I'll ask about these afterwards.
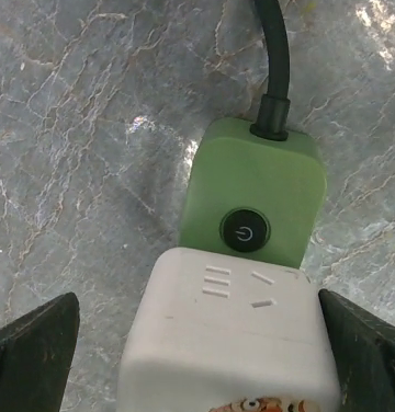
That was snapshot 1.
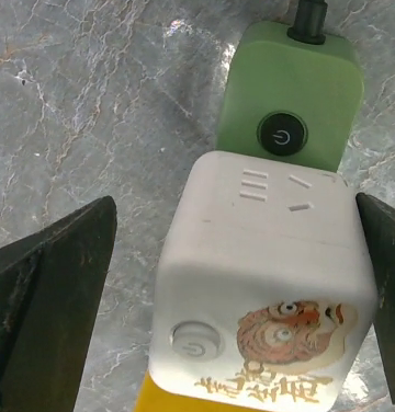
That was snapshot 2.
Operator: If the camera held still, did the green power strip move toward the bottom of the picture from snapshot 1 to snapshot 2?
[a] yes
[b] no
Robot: b
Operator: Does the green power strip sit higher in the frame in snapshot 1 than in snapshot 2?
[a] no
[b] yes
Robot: a
